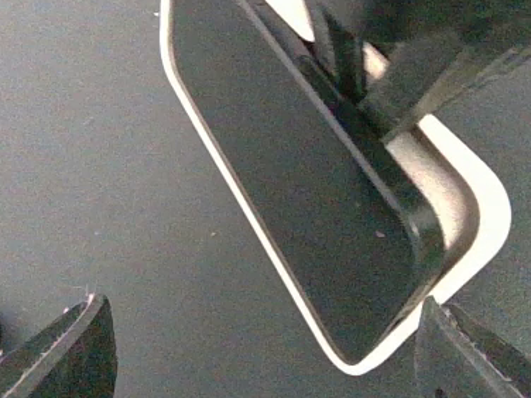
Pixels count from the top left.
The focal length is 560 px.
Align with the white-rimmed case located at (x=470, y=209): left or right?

Right, I think.

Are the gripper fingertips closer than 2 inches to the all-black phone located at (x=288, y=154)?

no

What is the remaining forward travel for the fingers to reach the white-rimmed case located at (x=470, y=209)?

Estimated 1.5 inches.

